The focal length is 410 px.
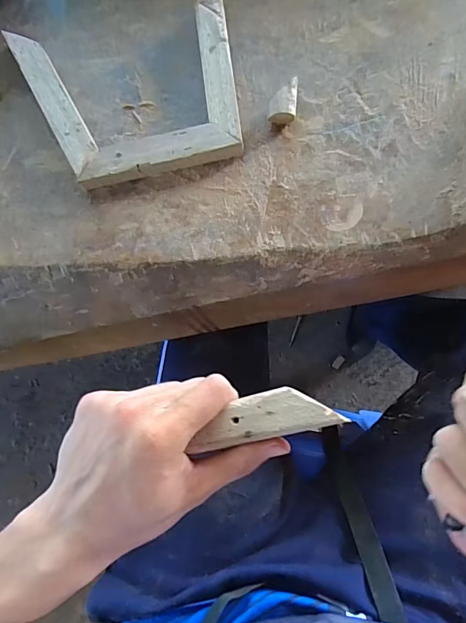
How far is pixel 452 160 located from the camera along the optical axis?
1.109ft

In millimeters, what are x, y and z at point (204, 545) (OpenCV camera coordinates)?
(-29, 234, 407)

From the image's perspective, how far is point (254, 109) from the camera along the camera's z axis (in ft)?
1.201

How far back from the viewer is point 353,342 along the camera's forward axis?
3.232 ft

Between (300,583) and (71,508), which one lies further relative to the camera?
(300,583)

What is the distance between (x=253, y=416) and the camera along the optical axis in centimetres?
23.1

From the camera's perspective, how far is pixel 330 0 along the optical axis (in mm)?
380

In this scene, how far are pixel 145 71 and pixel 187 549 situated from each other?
1.496 feet

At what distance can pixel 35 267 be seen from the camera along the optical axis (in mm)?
365

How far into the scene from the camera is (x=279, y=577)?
374 millimetres

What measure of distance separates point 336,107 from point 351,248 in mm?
127

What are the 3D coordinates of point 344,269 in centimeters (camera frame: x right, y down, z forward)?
(9.6, -3.6, 34.9)

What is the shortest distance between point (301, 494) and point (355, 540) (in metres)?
0.076

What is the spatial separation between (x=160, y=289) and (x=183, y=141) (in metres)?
0.126

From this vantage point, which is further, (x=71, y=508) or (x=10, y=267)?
(x=10, y=267)

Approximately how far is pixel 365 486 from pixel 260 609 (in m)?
0.167

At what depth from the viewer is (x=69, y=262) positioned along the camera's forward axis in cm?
35.9

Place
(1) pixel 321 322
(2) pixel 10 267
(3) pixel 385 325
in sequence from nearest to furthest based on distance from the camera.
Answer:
(2) pixel 10 267, (3) pixel 385 325, (1) pixel 321 322

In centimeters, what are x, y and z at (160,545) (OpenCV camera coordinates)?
(-7.2, 23.4, 41.1)

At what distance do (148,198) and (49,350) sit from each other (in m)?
0.212

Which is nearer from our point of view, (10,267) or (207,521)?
(10,267)

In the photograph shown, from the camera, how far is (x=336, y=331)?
100.3 cm

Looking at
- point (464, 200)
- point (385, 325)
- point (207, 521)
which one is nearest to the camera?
point (464, 200)
